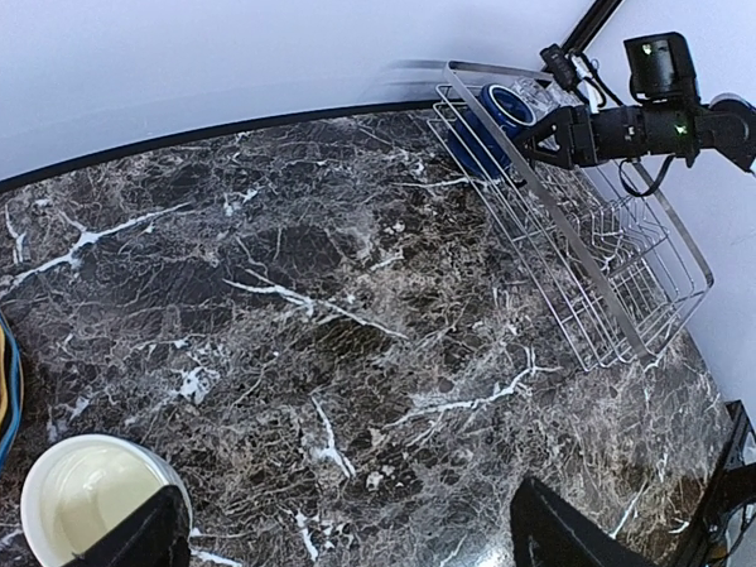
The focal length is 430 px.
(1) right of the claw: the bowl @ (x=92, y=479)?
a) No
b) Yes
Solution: a
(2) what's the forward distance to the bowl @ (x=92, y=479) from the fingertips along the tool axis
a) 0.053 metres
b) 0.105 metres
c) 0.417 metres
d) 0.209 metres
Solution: b
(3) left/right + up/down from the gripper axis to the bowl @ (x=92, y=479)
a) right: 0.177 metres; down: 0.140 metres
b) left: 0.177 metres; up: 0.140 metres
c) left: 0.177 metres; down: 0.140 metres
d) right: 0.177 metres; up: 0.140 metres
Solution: c
